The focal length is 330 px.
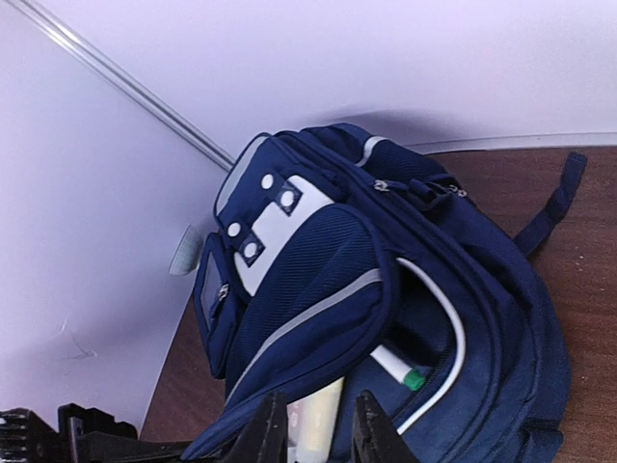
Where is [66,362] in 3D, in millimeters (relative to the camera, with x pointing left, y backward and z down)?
(480, -473, 257)

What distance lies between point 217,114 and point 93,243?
350 millimetres

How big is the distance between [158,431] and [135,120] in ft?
2.063

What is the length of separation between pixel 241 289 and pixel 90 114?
0.519m

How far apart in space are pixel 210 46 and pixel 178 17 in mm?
70

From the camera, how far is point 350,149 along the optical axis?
0.349 m

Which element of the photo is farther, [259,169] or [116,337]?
[116,337]

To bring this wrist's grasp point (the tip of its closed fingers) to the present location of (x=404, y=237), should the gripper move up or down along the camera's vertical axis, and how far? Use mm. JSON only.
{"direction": "up", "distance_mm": 49}

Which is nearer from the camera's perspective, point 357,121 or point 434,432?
point 434,432

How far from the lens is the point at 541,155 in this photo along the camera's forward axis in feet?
1.073

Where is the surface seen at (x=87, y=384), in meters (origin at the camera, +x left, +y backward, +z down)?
(0.456, -0.499, 0.312)

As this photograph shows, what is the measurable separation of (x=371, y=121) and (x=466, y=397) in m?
0.407

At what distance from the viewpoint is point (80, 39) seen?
46.0 centimetres

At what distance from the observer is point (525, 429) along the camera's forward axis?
0.551 feet

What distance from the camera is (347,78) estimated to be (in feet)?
1.330

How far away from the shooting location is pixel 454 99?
364 mm

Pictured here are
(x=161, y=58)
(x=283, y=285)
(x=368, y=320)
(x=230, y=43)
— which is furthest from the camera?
(x=161, y=58)

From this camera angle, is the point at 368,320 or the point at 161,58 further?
the point at 161,58

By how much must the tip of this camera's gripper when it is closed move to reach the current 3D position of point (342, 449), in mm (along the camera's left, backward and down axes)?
(-18, -94, 93)

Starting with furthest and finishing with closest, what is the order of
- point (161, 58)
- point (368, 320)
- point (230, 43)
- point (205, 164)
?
point (205, 164)
point (161, 58)
point (230, 43)
point (368, 320)

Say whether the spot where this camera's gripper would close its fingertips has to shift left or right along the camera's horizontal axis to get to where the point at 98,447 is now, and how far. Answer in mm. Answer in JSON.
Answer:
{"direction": "left", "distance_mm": 132}

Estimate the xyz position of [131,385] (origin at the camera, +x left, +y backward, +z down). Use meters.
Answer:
(0.388, -0.570, 0.332)

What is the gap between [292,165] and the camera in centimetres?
30.2

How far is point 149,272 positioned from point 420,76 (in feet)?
2.012

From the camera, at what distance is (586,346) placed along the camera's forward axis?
213mm

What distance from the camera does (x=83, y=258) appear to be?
20.37 inches

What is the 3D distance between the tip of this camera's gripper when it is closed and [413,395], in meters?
0.089
